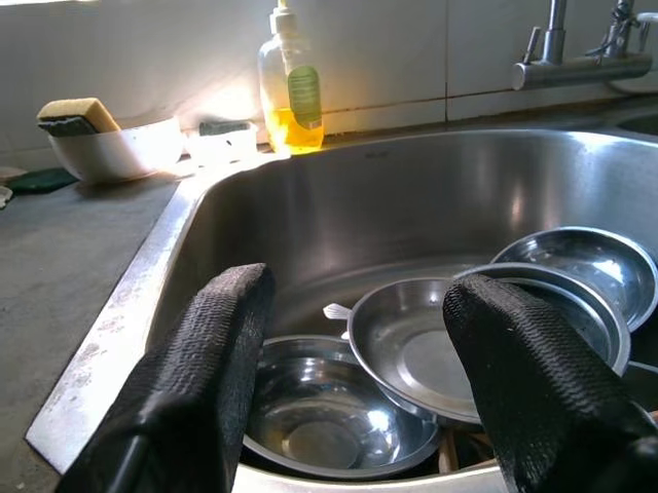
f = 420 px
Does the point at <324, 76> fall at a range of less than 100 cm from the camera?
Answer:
Yes.
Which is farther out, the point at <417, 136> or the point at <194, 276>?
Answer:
The point at <417, 136>.
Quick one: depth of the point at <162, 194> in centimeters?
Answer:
40.2 cm.
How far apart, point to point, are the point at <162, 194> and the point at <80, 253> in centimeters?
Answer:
12.5 cm.
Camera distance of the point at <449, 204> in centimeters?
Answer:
55.1 cm.
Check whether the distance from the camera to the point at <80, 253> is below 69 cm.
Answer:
Yes.
